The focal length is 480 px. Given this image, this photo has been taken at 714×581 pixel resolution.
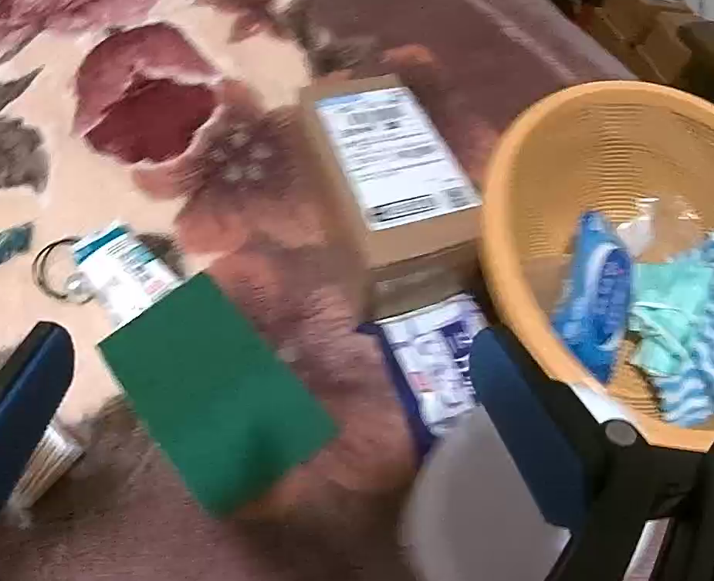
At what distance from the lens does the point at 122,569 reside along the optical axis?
0.249m

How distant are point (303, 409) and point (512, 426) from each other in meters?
0.212

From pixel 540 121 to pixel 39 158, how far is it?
0.457 m

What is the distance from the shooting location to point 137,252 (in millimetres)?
334

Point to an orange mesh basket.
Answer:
[566, 142]

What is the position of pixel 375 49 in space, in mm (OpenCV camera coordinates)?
(28, -257, 468)

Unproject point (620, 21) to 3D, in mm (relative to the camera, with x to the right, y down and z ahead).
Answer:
(884, -767, 1154)

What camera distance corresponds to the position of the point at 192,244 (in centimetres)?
35.9

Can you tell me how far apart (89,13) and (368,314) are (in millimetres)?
597

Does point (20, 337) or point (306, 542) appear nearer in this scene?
point (306, 542)

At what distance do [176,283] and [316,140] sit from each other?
14.7 centimetres

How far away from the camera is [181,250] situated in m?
0.356

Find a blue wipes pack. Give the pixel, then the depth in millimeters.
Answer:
(593, 304), 281 millimeters

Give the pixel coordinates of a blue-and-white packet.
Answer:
[434,358]

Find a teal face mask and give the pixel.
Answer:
(666, 320)

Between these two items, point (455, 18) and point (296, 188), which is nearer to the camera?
point (296, 188)

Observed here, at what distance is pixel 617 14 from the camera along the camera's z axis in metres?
1.157

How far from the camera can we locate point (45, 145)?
15.58 inches

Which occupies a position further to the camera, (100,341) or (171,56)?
(171,56)

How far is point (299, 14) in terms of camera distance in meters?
0.491

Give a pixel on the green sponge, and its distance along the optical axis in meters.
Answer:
(218, 393), 0.295 meters

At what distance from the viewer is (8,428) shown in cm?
7.0
